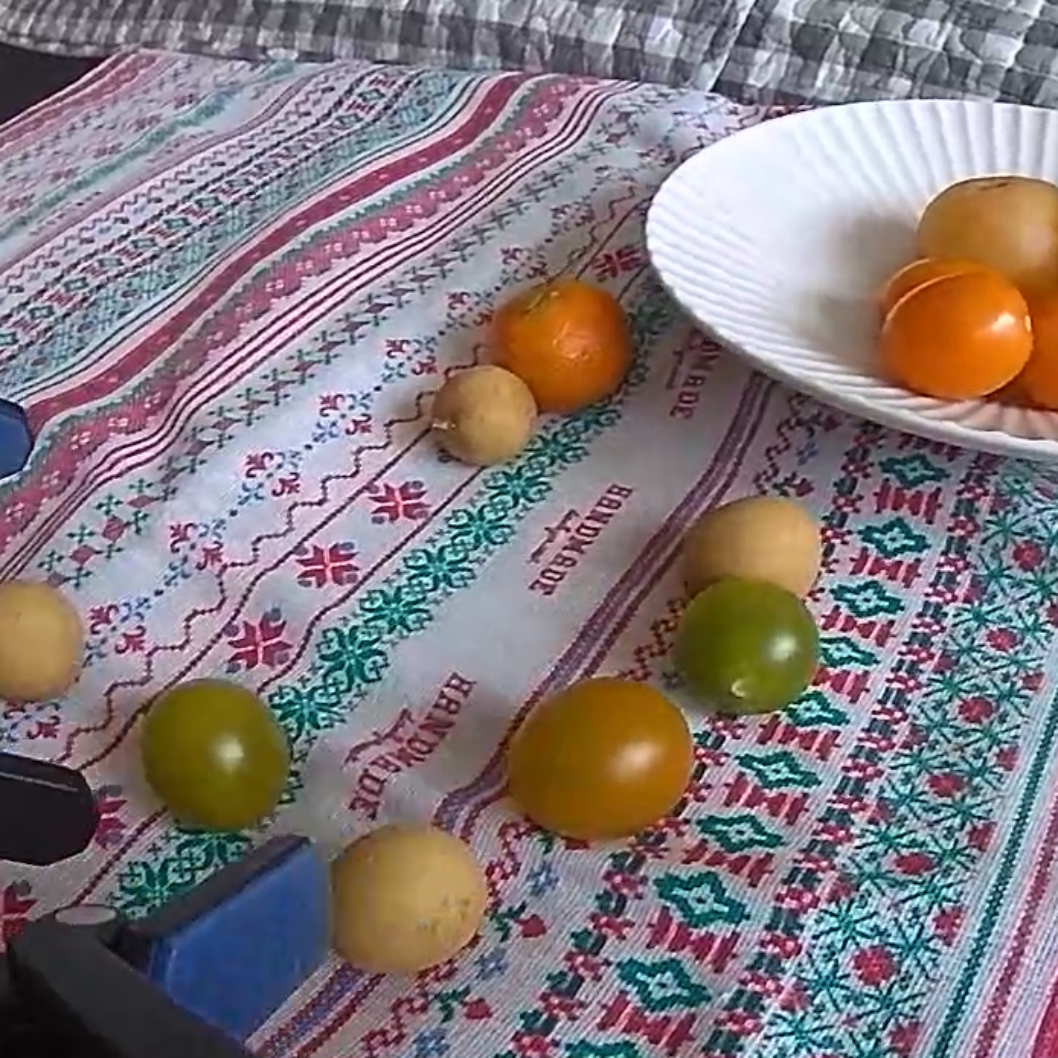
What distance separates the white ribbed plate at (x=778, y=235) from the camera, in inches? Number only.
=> 12.9
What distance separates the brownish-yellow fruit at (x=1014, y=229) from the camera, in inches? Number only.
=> 11.6
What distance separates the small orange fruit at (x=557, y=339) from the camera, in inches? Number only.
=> 11.3
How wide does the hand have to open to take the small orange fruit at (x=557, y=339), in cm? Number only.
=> 3.4
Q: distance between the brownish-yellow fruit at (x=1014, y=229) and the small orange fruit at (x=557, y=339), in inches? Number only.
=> 5.1
